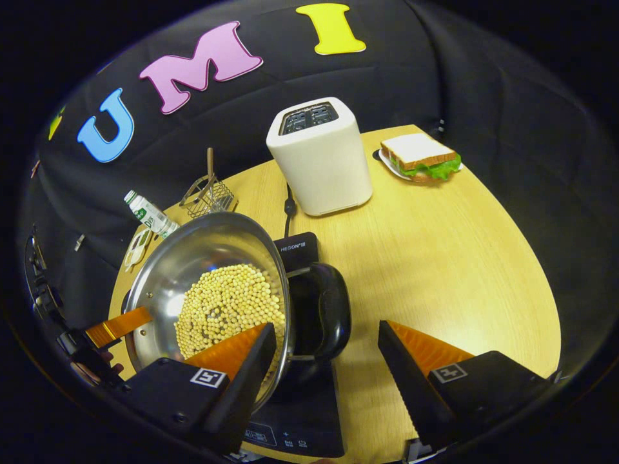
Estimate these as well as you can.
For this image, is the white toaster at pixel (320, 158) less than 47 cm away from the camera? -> Yes.
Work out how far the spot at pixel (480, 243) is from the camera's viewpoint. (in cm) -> 21.0 cm.
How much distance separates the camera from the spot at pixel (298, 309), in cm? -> 20.8 cm.
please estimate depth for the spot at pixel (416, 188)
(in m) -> 0.311 m.
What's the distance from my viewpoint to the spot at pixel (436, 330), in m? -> 0.172 m.
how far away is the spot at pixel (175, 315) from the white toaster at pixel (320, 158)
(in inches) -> 13.5 in.
